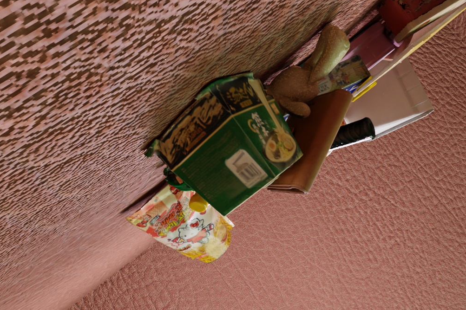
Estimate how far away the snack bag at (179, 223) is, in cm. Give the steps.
Edges: (150, 199), (226, 249)
Physical size ~ 16.2 cm
Size in pixels = sqrt((226 - 150)**2 + (249 - 199)**2) = 91 px
Focal length ~ 430 px
Depth = focal length * physical size / size in pixels = 430 * 16.2 / 91 = 76.5 cm
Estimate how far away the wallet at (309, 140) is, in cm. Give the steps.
Edges: (332, 91), (284, 192)
Physical size ~ 13.8 cm
Size in pixels = sqrt((332 - 284)**2 + (192 - 91)**2) = 112 px
Depth = focal length * physical size / size in pixels = 430 * 13.8 / 112 = 53.0 cm
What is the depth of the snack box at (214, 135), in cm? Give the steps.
Edges: (271, 96), (184, 184)
Physical size ~ 12.8 cm
Size in pixels = sqrt((271 - 184)**2 + (184 - 96)**2) = 124 px
Depth = focal length * physical size / size in pixels = 430 * 12.8 / 124 = 44.4 cm
